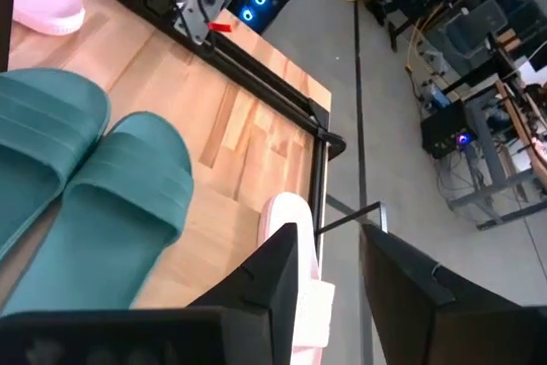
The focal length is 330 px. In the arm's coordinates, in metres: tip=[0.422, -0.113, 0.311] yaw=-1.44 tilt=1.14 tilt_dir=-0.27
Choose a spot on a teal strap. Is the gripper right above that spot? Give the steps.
Teal strap: at (126, 168)
Spot straight below the gripper: (92, 353)
Error right in the picture ≈ -0.043 m, ignoring height (the point only appears right of the landing spot because of the viewpoint)
Error up in the picture ≈ 0.133 m
Picture right, in the arm's axes = (cos(yaw), sin(yaw)) = (cos(-1.44), sin(-1.44)) = (0.130, -0.991)
Picture up, in the arm's axes = (-sin(yaw), cos(yaw)) = (0.991, 0.130)
Move = error right * picture right + error up * picture up = -0.043 * (0.130, -0.991) + 0.133 * (0.991, 0.130) = (0.126, 0.060) m
Target = tip + move = (0.422, -0.113) + (0.126, 0.060) = (0.548, -0.053) m
Distance to move = sqrt(0.126^2 + 0.060^2) = 0.140 m
Lined up (within 0.02 m)? 0.140 >= 0.02, so no
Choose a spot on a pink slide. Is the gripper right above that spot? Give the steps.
Pink slide: at (285, 209)
Spot straight below the gripper: (92, 353)
Error right in the picture ≈ 0.157 m
Error up in the picture ≈ 0.182 m
Picture right, in the arm's axes = (cos(yaw), sin(yaw)) = (cos(-1.44), sin(-1.44)) = (0.130, -0.991)
Picture up, in the arm's axes = (-sin(yaw), cos(yaw)) = (0.991, 0.130)
Move = error right * picture right + error up * picture up = 0.157 * (0.130, -0.991) + 0.182 * (0.991, 0.130) = (0.201, -0.132) m
Target = tip + move = (0.422, -0.113) + (0.201, -0.132) = (0.623, -0.245) m
Distance to move = sqrt(0.201^2 + (-0.132)^2) = 0.240 m
Lined up (within 0.02 m)? 0.240 >= 0.02, so no
